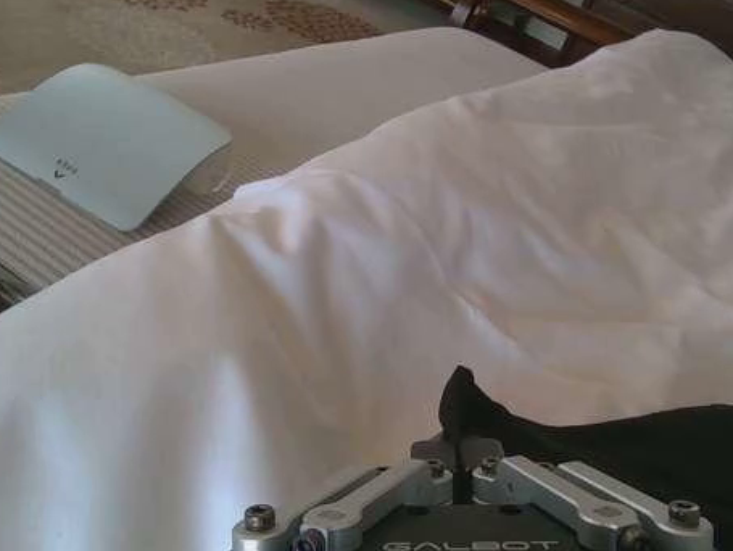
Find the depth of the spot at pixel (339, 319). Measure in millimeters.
302 millimeters

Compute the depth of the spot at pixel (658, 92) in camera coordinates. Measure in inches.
33.3 inches

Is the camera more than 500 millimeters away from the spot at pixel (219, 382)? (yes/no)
No

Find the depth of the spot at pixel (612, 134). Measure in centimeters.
62.5 centimeters

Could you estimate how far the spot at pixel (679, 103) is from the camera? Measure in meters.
0.858 meters

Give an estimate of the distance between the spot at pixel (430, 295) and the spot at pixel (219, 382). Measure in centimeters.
14.6 centimeters

